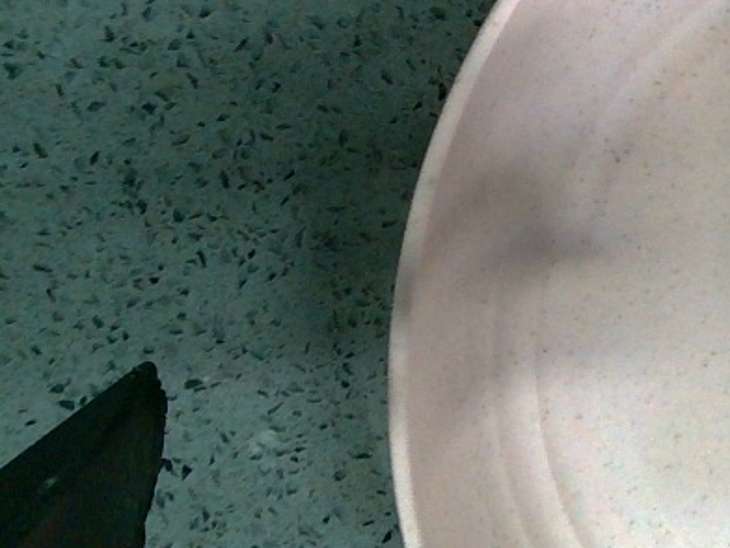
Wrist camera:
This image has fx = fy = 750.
The beige plate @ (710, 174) sideways from the fingers: how far?
a) right: 2.0 inches b) left: 2.0 inches
a)

Tell me the along-axis distance from the gripper's tips to the beige plate.
a) 1.2 inches b) 2.0 inches
b)

